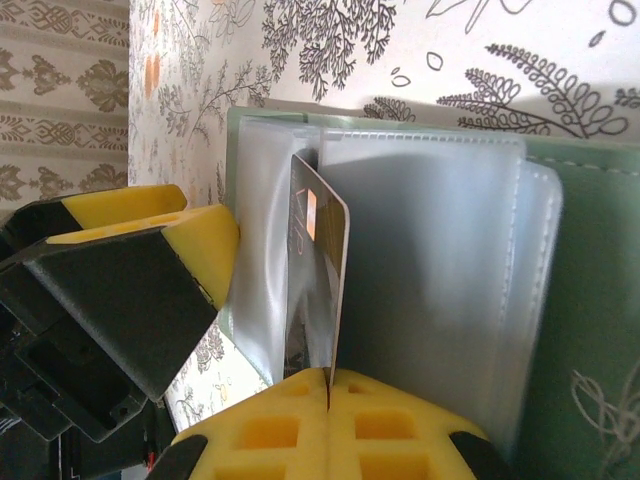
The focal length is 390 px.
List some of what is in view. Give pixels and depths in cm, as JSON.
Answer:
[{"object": "credit card", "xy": [318, 280], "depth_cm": 9.8}, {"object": "open card holder", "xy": [590, 300], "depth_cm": 5.9}]

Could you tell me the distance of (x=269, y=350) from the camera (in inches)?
5.60

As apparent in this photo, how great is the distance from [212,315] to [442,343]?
0.280 feet

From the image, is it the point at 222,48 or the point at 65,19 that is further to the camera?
the point at 65,19

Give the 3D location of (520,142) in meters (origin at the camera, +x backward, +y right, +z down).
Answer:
(-0.064, 0.033, -0.016)

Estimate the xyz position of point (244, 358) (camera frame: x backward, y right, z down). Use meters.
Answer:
(-0.184, -0.037, 0.056)

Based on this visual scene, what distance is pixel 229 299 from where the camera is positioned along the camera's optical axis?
16.8cm

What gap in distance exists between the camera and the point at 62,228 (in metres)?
0.21

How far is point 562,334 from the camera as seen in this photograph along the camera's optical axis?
6.3cm

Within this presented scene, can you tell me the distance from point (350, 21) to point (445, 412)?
10.0 centimetres

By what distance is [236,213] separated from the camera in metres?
0.16

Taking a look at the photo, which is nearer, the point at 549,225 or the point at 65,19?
the point at 549,225

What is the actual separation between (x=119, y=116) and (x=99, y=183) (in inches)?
4.02

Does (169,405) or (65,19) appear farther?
(65,19)

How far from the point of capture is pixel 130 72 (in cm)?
47.0

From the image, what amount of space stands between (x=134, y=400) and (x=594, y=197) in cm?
14.2

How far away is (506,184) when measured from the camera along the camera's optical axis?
65mm

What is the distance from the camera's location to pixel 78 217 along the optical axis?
0.21 m
